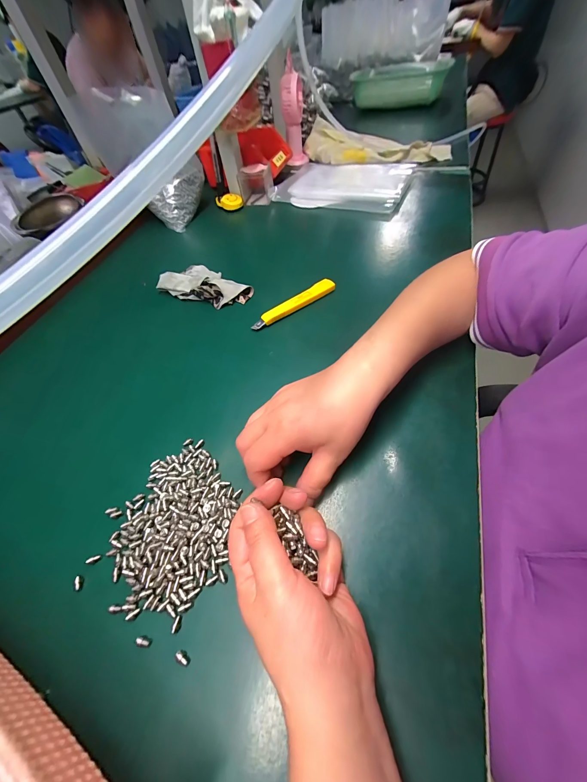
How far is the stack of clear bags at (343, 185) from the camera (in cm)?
58.3
